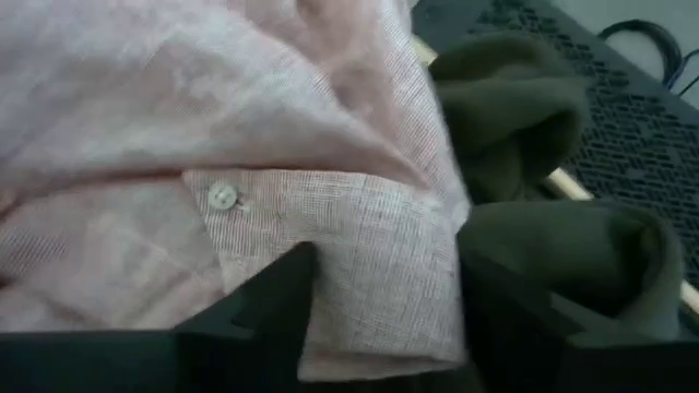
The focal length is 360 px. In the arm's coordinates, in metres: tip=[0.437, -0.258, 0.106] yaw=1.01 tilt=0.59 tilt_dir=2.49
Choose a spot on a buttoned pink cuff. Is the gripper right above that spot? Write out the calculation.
Buttoned pink cuff: pixel (329, 246)
Going straight down, the gripper lands at: (384, 259)
Error right in the picture ≈ -0.017 m
Error up in the picture ≈ 0.002 m
Picture right, in the arm's axes = (cos(yaw), sin(yaw)) = (cos(1.01), sin(1.01)) = (0.532, 0.847)
Picture up, in the arm's axes = (-sin(yaw), cos(yaw)) = (-0.847, 0.532)
Move = error right × picture right + error up × picture up = -0.017 × (0.532, 0.847) + 0.002 × (-0.847, 0.532) = (-0.011, -0.013) m
Target = tip + move = (0.437, -0.258) + (-0.011, -0.013) = (0.426, -0.271) m
Distance to move = √((-0.011)² + (-0.013)²) = 0.017 m
Lined up (within 0.02 m)? 0.017 < 0.02, so yes
